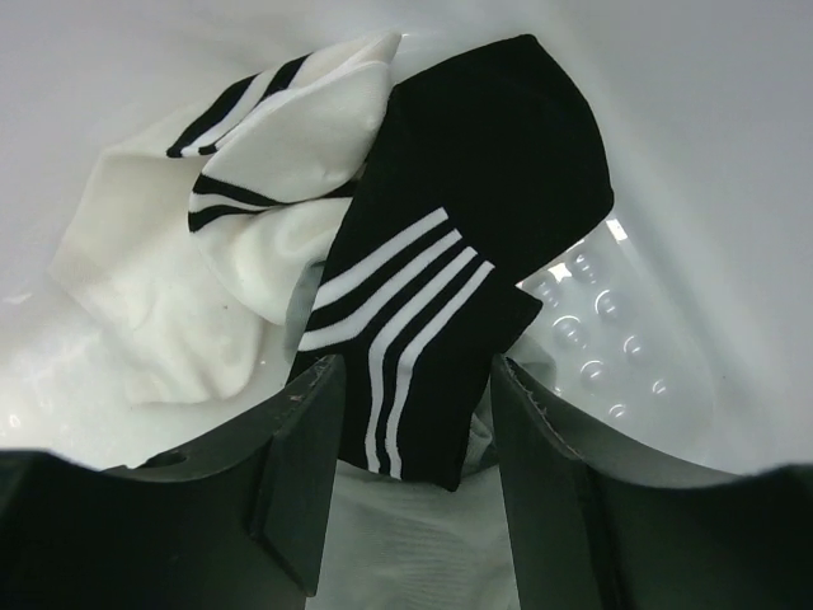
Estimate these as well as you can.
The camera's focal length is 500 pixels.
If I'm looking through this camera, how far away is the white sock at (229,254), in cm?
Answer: 16.5cm
